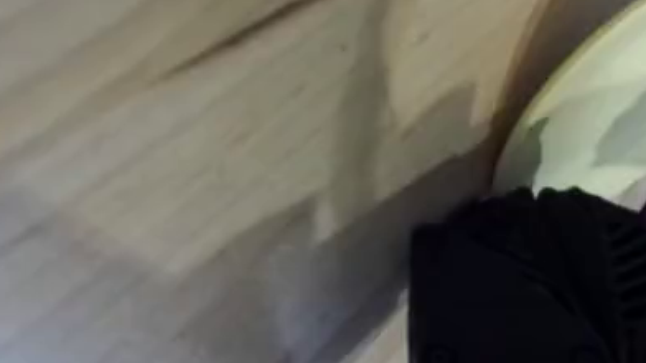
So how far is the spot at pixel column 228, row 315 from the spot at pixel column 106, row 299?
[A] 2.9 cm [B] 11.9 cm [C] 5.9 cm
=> A
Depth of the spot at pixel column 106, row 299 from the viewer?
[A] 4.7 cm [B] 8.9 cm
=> B
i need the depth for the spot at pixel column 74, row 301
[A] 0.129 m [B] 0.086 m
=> B
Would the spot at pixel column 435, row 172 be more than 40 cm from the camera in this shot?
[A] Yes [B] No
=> B
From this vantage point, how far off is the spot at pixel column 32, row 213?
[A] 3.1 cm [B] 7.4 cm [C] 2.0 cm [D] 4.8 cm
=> B
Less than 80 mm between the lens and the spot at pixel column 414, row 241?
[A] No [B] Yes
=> A
